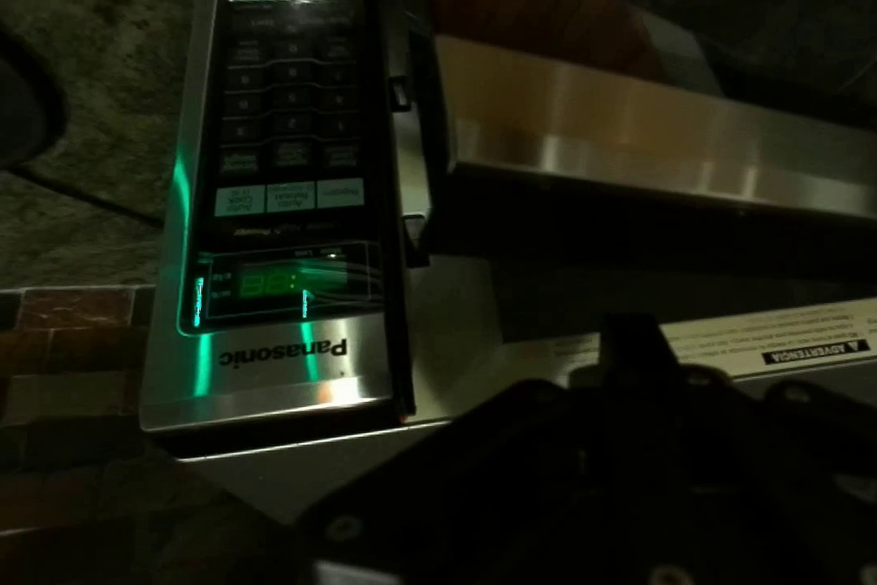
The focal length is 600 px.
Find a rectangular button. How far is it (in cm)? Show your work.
Pixel: (239, 200)
Endpoints: (216, 202), (264, 199)
Apparent size = sqrt((264 - 216)^2 + (202 - 199)^2) = 48 px
Real size: about 2.0 cm
Distance from the camera = focal length * real size / apparent size = 600 * 2.0 / 48 = 25.0 cm
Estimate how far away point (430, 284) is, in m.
0.245
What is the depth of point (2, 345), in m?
0.604
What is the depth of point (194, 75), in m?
0.291
